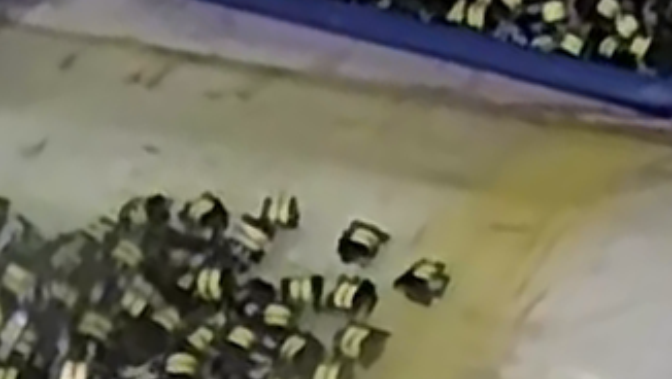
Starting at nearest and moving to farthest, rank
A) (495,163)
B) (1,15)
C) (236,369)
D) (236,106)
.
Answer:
(236,369)
(495,163)
(236,106)
(1,15)

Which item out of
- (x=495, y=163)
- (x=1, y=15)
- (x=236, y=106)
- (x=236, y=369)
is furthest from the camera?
(x=1, y=15)

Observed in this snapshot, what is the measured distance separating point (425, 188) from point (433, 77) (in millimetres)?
114

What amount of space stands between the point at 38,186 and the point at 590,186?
216 millimetres

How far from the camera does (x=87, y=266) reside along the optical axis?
479mm

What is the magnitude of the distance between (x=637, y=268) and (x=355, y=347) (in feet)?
0.344

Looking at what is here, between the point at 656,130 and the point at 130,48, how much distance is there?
0.264 meters

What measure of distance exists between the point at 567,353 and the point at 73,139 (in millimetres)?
246

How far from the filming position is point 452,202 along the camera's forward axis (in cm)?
54.9

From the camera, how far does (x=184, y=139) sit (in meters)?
0.605

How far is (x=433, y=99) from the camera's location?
2.120ft

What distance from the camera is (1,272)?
0.467 m

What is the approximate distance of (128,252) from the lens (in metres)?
0.498

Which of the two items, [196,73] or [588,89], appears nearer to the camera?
[588,89]

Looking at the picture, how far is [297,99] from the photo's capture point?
25.59 inches

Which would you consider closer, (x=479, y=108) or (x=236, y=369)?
(x=236, y=369)

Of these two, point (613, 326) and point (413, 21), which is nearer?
point (613, 326)

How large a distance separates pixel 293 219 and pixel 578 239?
0.340ft

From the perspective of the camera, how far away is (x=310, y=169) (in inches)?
22.72

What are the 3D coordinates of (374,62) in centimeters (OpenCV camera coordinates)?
(1.8, -5.9, 67.6)

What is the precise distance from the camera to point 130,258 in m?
0.496

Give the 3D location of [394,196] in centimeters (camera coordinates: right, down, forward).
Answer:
(2.2, 0.3, 55.6)

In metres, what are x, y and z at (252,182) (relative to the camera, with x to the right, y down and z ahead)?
(-0.032, -0.003, 0.569)
